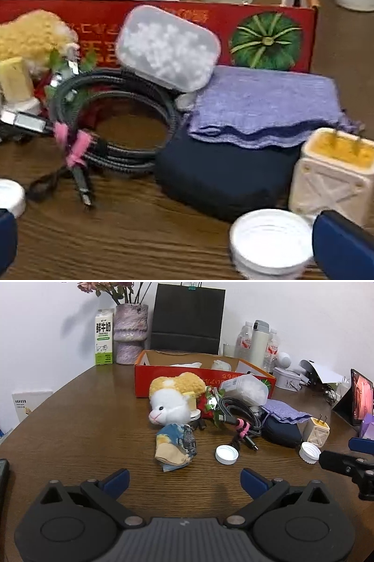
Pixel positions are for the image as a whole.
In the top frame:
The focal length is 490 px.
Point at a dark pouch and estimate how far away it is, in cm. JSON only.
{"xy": [218, 174], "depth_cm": 25.1}
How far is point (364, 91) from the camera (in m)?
0.390
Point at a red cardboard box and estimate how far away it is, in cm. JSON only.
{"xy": [258, 36], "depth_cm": 38.1}
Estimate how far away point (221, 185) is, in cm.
24.6
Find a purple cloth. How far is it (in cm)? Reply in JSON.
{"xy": [265, 115], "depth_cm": 27.4}
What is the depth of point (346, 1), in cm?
59.8
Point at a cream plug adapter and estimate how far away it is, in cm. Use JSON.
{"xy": [337, 174], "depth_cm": 21.5}
